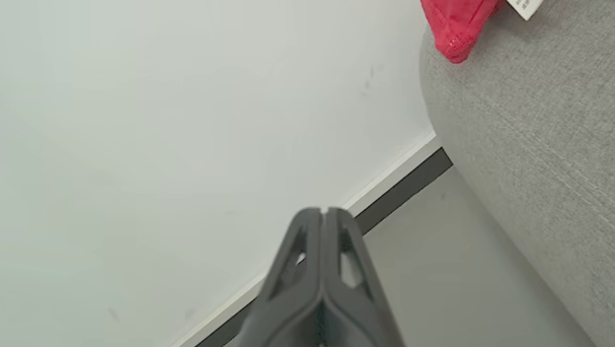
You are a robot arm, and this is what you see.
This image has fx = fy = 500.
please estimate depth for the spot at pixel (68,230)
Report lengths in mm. 749 mm
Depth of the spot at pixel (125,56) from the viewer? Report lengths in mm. 636 mm
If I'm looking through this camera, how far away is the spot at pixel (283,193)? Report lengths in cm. 77.1 cm
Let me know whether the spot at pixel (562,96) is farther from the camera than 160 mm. yes
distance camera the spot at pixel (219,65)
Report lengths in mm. 658 mm
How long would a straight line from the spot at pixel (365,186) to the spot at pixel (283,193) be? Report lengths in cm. 13.2 cm
